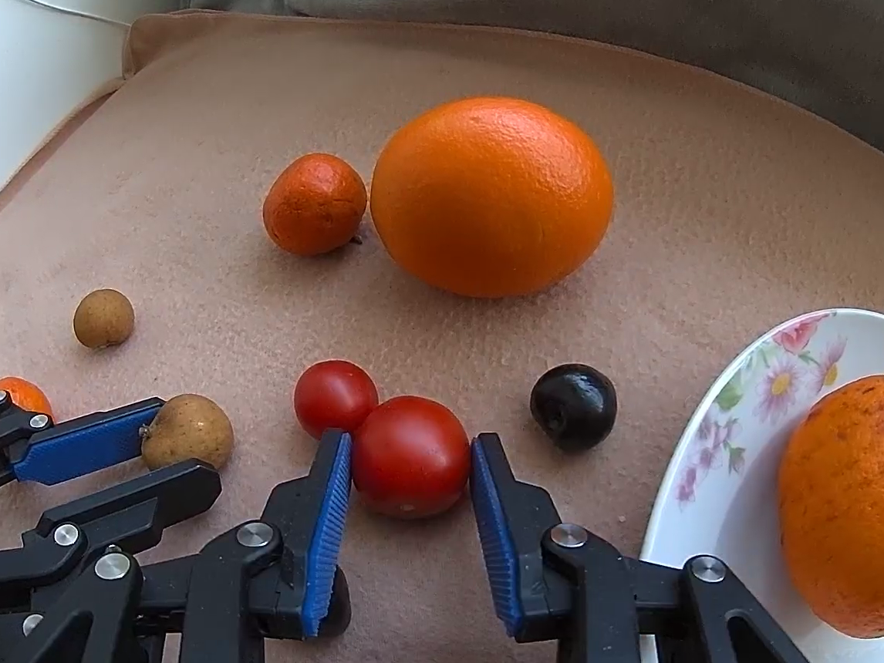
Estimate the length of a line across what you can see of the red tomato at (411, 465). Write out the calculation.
Actual size ≈ 3.2 cm
Edge pixels: (411, 395), (411, 518)
Size in pixels = 518 - 395 = 123 px
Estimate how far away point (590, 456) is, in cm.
12.7
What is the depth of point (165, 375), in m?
0.165
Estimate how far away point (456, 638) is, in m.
0.104
